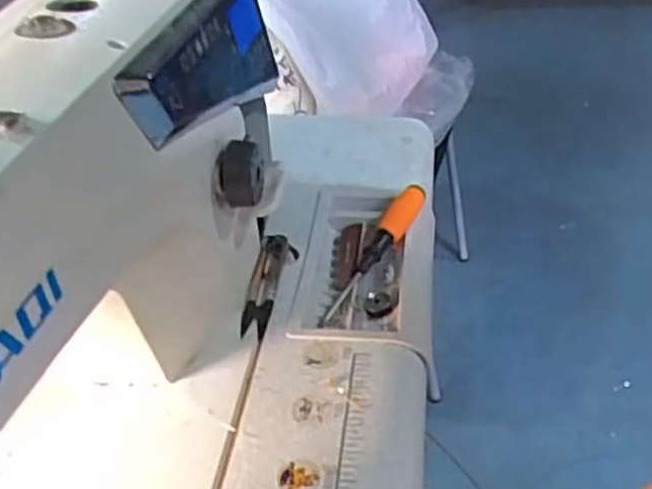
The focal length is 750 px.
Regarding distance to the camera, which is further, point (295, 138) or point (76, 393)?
point (295, 138)

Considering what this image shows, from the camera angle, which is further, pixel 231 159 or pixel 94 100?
pixel 231 159

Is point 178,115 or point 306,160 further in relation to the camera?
point 306,160

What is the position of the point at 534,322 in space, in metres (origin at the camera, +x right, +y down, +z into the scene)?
(0.436, 0.162, 1.546)

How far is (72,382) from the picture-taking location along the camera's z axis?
0.50m

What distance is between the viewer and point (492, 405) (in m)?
1.33

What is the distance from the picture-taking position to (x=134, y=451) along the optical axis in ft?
1.50

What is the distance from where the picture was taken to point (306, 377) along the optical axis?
488 mm

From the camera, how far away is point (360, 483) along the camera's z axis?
0.42 m

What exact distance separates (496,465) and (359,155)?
2.275ft

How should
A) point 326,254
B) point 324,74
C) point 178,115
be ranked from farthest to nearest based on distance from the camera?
point 324,74
point 326,254
point 178,115

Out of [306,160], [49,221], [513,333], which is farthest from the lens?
[513,333]

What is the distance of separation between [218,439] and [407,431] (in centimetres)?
11.5

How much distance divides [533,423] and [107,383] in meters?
0.97

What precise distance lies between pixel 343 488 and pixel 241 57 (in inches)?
11.38

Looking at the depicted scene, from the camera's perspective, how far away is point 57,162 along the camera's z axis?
0.34m

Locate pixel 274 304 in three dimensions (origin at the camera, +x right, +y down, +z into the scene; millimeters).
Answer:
(-37, 44, 546)

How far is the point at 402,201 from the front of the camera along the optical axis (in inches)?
23.83

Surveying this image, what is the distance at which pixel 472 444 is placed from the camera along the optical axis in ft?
4.05

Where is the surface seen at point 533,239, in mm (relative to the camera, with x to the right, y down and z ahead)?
(490, -12, 1746)

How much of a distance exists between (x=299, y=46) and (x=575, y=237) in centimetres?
92.7

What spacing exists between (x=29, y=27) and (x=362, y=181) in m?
0.34

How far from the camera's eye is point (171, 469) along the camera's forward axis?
17.59 inches
